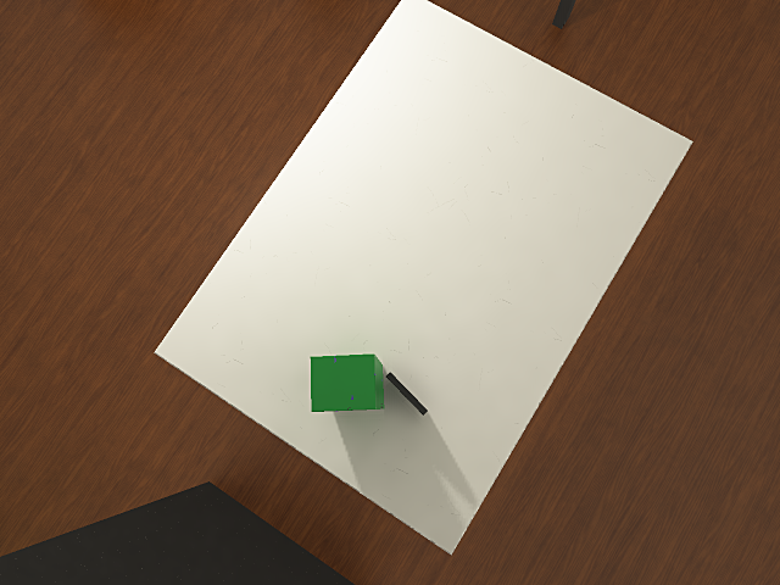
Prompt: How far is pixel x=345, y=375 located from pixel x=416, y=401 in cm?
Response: 15.6

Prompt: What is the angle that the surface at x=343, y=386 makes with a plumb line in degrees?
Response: 90

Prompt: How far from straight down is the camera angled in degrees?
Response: 11

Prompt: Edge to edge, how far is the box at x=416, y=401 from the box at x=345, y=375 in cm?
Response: 0.6

